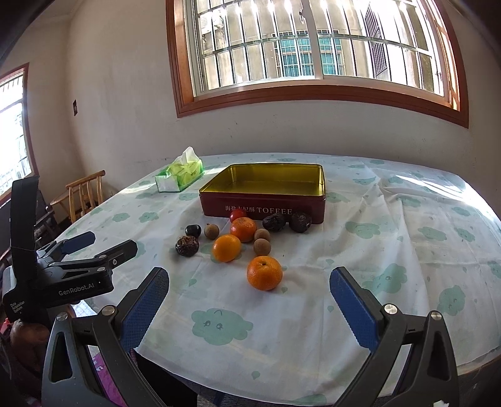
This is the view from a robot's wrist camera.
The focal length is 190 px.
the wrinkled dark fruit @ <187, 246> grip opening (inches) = 1.4
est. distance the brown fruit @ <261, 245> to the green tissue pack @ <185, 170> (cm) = 37.3
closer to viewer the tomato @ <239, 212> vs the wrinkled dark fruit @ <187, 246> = wrinkled dark fruit
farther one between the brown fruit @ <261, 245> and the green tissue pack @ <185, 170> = green tissue pack
